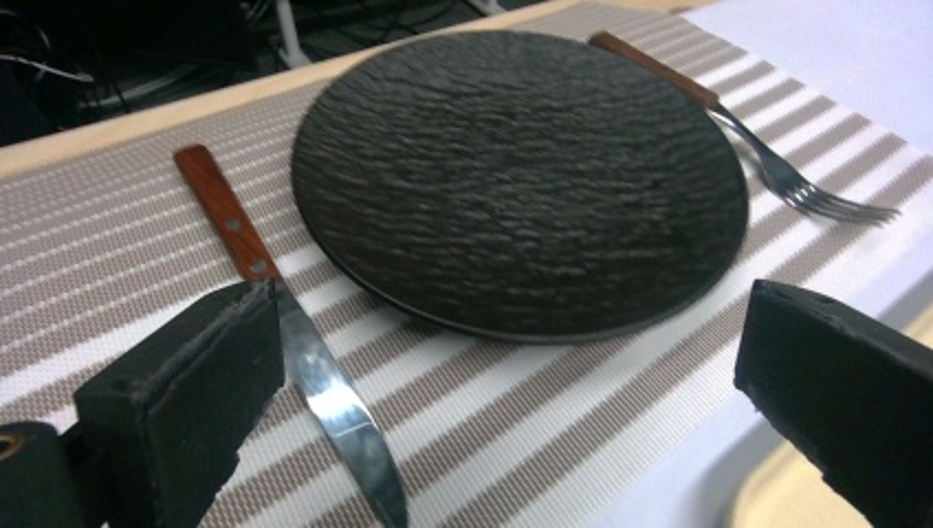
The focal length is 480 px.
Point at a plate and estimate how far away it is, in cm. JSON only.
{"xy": [520, 181], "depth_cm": 23.2}
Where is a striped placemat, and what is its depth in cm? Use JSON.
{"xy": [529, 427], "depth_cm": 16.9}
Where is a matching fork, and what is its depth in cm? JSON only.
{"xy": [804, 196], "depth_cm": 25.0}
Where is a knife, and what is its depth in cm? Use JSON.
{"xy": [350, 430], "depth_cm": 16.2}
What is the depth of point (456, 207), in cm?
21.7
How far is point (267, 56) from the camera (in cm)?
144.2
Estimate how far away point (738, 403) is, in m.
0.18
